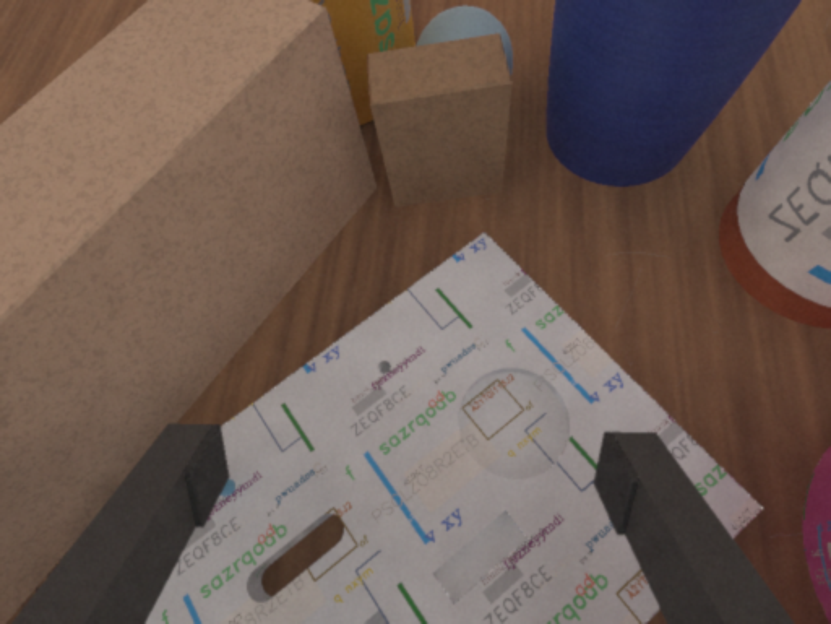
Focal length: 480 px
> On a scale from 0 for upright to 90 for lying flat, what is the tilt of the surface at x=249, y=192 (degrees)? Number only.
0
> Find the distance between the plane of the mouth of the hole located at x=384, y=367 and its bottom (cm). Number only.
0.6
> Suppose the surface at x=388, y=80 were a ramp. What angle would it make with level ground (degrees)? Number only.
0
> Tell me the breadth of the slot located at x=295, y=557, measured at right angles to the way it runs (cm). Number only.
1.0
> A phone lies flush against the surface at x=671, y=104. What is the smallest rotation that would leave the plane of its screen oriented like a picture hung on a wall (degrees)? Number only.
4
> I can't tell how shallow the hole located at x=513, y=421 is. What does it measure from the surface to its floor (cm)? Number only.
0.6
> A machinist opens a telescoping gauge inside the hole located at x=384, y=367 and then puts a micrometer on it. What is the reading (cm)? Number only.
0.5
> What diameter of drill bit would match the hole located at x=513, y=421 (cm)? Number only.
3.6
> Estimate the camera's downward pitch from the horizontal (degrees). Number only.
67
